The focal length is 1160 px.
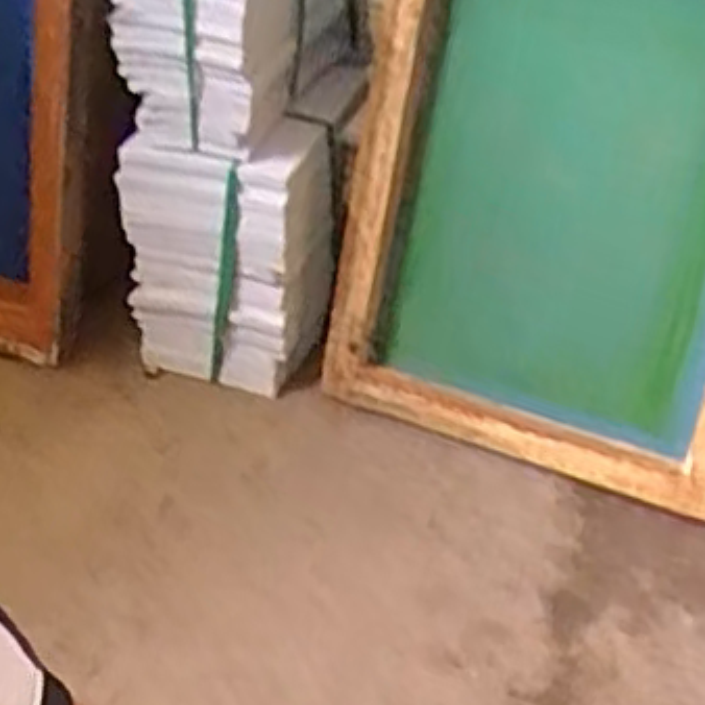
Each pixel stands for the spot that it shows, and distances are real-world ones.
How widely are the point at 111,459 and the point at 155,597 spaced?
160 mm

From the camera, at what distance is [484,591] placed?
2.902ft

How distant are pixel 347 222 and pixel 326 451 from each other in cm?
20.2

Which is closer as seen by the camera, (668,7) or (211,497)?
(668,7)

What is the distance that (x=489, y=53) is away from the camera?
1.02 metres

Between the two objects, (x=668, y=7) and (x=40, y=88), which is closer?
(x=668, y=7)

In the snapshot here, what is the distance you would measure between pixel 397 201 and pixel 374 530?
29.4cm

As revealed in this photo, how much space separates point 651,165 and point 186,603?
0.53 m

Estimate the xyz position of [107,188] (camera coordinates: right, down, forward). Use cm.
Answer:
(-21.1, -14.1, 101.1)

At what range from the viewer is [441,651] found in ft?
2.73

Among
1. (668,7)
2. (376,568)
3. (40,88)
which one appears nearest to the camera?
(668,7)

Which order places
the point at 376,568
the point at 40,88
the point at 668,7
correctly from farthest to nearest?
the point at 40,88 > the point at 376,568 > the point at 668,7

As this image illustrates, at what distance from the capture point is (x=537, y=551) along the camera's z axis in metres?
0.92

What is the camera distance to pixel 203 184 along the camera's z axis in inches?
38.32

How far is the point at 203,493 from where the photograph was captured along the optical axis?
0.96 meters

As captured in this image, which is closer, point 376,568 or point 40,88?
point 376,568

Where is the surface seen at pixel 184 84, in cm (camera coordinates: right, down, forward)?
(-13.3, -21.2, 93.0)

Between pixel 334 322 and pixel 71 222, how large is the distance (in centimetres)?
24.9

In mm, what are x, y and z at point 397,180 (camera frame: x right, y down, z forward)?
(40, -151, 1025)

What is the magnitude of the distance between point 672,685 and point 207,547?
36.5cm

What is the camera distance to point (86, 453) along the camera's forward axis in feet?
3.23

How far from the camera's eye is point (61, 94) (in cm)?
99.4

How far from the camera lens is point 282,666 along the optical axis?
82.0 cm
